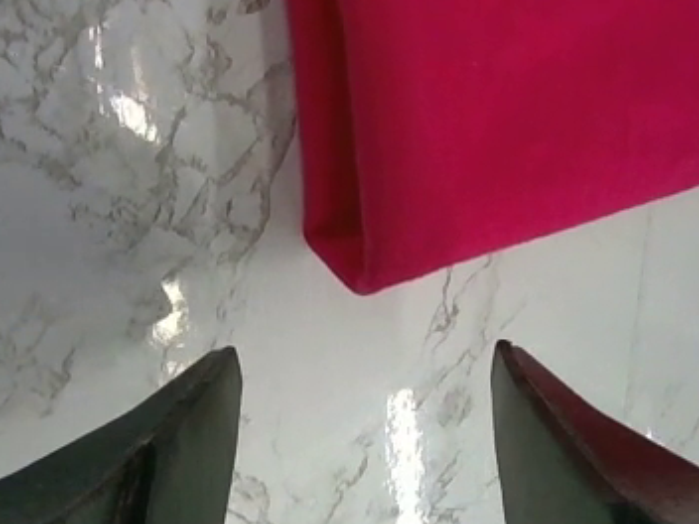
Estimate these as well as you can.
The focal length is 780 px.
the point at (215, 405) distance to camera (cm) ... 12.6
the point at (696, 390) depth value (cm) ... 29.8
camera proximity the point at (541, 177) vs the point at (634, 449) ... point at (634, 449)
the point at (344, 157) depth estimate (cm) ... 16.4
